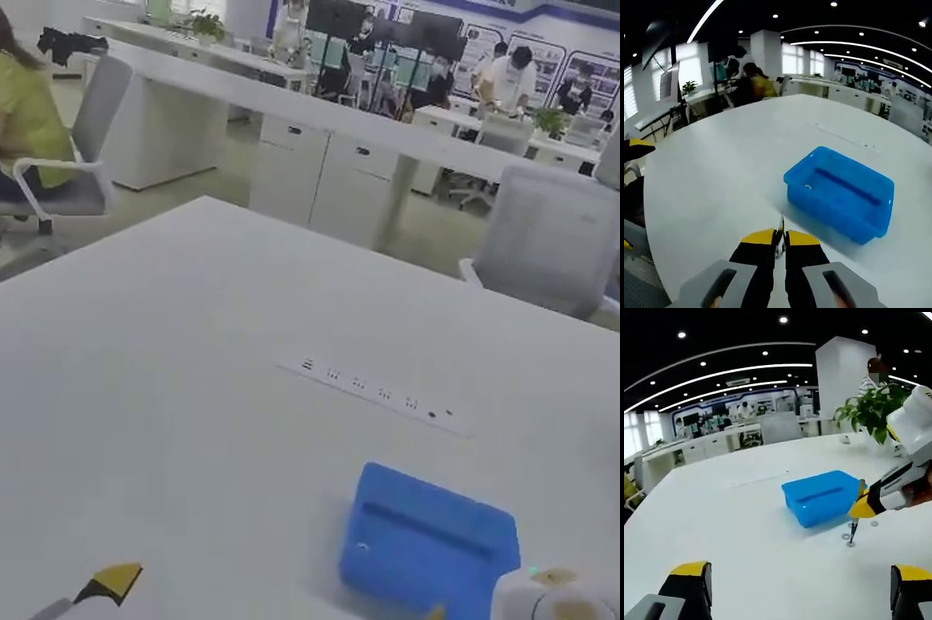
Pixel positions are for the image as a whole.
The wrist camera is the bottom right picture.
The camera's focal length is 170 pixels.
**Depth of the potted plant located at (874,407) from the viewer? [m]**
0.581 m

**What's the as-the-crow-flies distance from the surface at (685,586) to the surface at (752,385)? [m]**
5.553 m

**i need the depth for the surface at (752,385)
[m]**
4.896 m

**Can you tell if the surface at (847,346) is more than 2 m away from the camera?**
yep

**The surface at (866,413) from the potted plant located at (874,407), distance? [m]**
0.076 m

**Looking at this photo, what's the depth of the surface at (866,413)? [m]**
0.657 m

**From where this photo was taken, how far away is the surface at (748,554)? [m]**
0.272 m

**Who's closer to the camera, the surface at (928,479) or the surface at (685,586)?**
the surface at (685,586)

